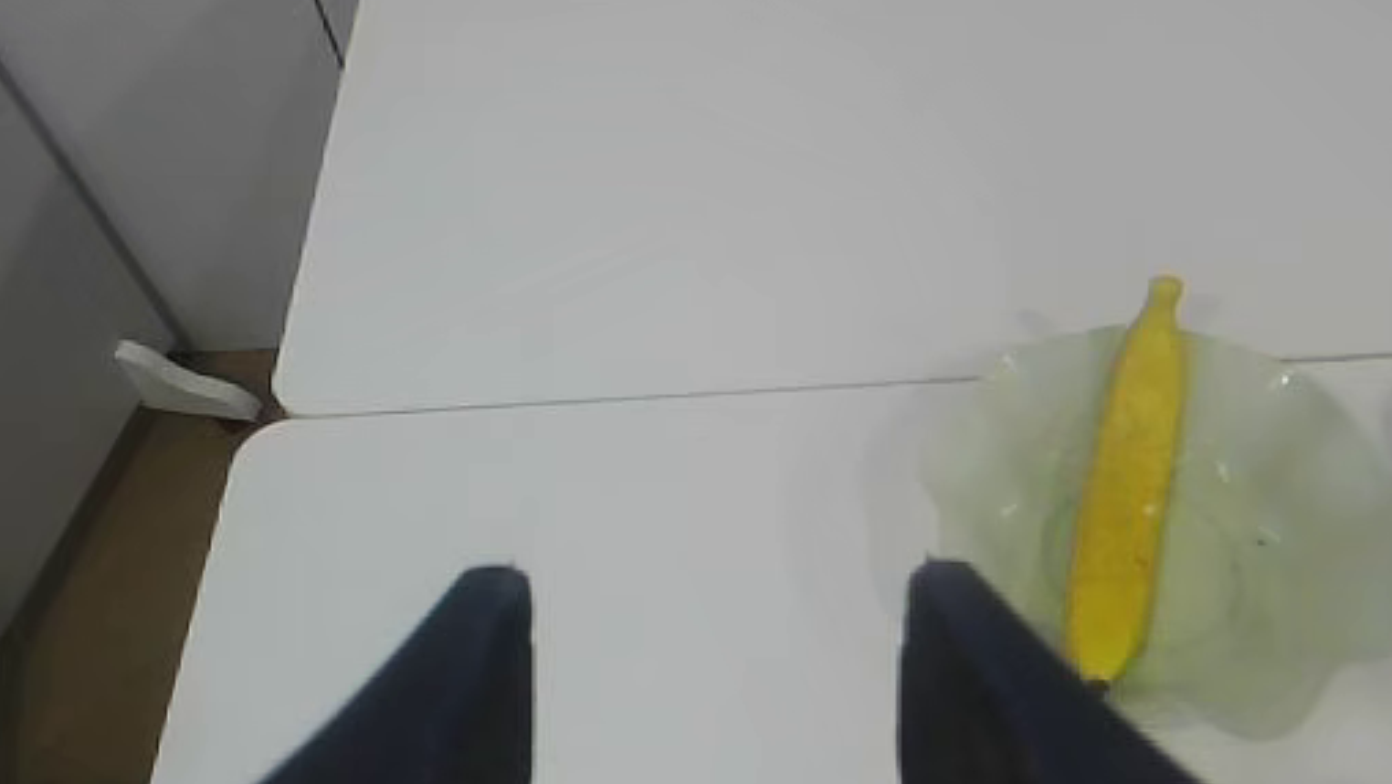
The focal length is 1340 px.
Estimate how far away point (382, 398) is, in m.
0.773
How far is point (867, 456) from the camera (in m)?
0.718
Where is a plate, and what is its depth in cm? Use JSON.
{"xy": [1316, 519], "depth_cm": 64.8}
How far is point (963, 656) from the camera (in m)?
0.098
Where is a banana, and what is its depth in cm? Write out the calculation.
Pixel: (1124, 489)
Endpoints: (1089, 474), (1167, 487)
Size in the image = sqrt((1167 - 1089)^2 + (487 - 474)^2) = 79 px
Physical size: about 3.7 cm
Depth = focal length * physical size / size in the image = 1340 * 3.7 / 79 = 62.8 cm
